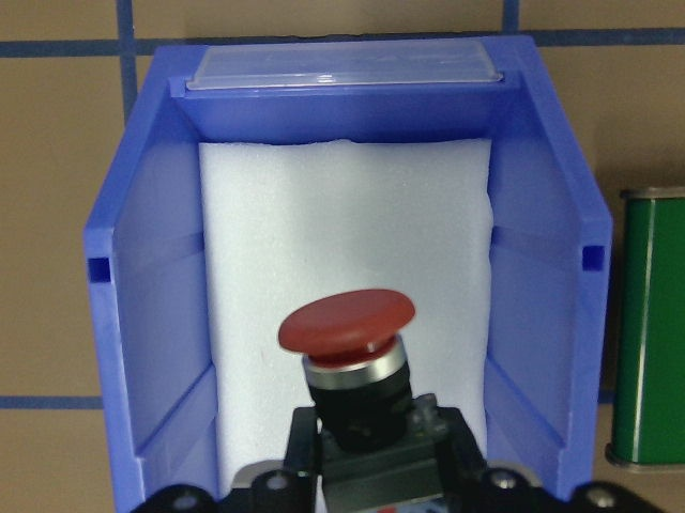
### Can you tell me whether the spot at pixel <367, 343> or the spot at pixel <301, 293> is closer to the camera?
spot at pixel <367, 343>

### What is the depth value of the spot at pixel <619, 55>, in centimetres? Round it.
31

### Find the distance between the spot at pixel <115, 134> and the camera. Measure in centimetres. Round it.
32

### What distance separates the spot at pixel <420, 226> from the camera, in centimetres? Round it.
30

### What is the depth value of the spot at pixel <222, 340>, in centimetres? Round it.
31

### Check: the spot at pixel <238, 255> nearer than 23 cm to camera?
No.

